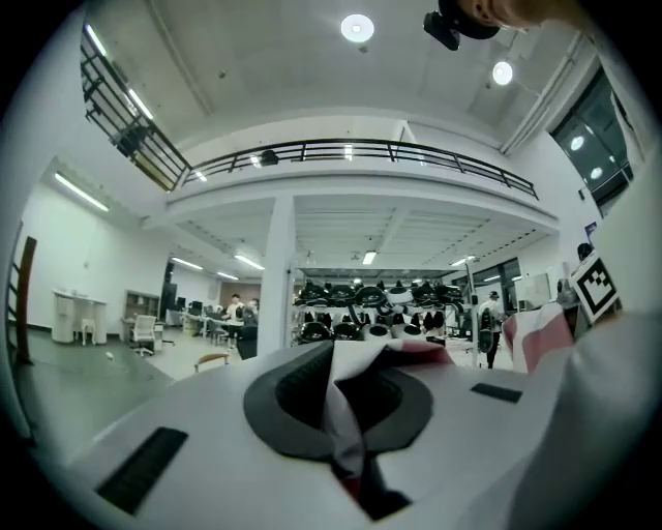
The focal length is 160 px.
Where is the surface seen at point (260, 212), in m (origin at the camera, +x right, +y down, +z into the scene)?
(-1.196, -0.832, 2.354)

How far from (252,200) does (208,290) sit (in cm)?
584.2

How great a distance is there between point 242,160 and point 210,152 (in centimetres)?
403.2

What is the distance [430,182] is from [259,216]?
8.611 feet

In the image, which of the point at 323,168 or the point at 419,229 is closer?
the point at 323,168

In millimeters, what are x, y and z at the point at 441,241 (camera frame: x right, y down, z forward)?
(2472, -507, 3181)

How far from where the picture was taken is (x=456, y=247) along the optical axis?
133.45 inches

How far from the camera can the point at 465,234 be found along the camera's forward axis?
2755mm

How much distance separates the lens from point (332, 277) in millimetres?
2094

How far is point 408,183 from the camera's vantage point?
1.64 meters

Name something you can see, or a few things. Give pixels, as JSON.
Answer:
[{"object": "tablecloth", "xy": [343, 409]}]

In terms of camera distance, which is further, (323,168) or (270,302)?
(323,168)

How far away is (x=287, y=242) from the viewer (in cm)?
151.9

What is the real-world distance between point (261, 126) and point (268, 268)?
5091mm

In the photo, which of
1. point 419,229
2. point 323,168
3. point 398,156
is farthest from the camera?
point 419,229

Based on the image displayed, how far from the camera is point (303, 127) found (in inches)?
152.53

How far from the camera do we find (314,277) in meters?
2.14

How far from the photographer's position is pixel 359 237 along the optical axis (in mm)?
3211
